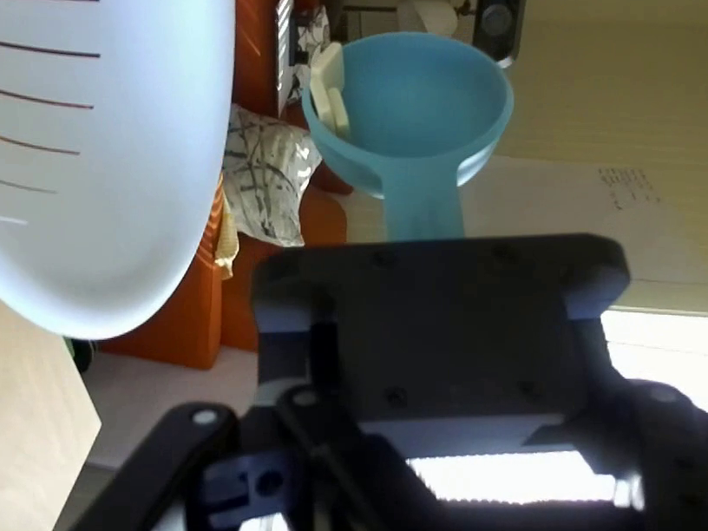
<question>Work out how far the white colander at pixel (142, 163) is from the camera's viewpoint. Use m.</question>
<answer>The depth is 0.315 meters.</answer>
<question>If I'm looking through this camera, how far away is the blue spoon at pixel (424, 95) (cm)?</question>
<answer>About 22.5 centimeters from the camera.</answer>
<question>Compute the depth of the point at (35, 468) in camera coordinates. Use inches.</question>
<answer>Close to 17.5 inches.</answer>
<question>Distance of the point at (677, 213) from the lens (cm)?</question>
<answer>Its depth is about 186.1 centimeters.</answer>
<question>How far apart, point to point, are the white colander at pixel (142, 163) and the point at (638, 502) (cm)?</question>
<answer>28.0 centimeters</answer>
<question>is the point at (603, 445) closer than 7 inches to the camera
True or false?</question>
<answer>true</answer>
